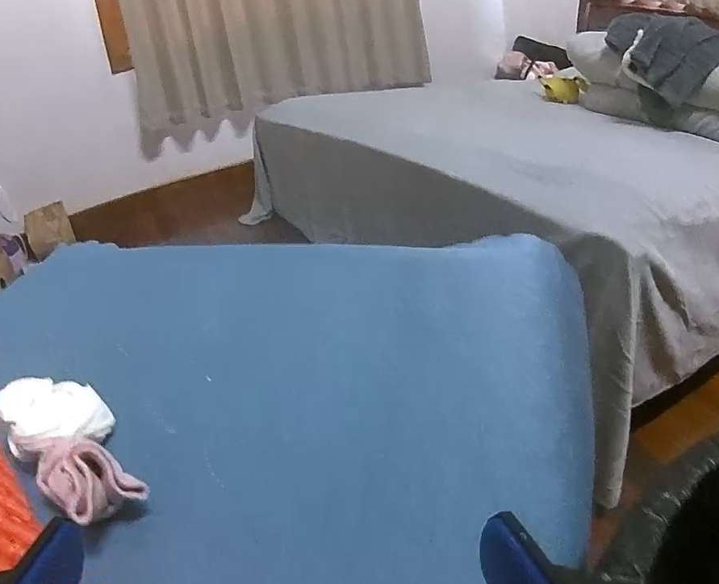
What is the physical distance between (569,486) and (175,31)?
239.6cm

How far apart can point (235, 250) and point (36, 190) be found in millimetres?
2164

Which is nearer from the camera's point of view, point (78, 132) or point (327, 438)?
point (327, 438)

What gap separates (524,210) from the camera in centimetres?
73.6

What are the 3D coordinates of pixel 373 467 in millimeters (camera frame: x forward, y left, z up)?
(224, -8, -82)

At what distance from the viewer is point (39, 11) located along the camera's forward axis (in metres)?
1.674

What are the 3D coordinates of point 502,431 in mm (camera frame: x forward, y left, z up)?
(237, -74, -68)

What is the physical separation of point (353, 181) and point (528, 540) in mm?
1258

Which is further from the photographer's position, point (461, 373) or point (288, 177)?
point (288, 177)

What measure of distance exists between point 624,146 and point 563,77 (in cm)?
100.1

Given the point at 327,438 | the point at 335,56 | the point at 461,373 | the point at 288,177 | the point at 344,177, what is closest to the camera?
the point at 327,438

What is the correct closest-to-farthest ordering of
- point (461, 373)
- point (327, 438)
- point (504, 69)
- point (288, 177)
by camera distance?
point (327, 438) → point (461, 373) → point (288, 177) → point (504, 69)

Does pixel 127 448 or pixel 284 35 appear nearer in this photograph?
pixel 127 448

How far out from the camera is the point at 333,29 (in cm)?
232.1

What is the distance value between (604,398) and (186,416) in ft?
1.986

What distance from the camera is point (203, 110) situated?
87.16 inches

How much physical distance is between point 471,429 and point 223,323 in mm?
197

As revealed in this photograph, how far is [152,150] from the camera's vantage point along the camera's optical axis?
2225mm

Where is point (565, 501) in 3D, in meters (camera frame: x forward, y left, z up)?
(0.198, -0.097, -0.090)

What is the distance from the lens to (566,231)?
0.661m

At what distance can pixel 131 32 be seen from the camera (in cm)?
189.7

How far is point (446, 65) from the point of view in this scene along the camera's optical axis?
9.049 ft

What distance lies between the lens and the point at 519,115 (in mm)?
1366
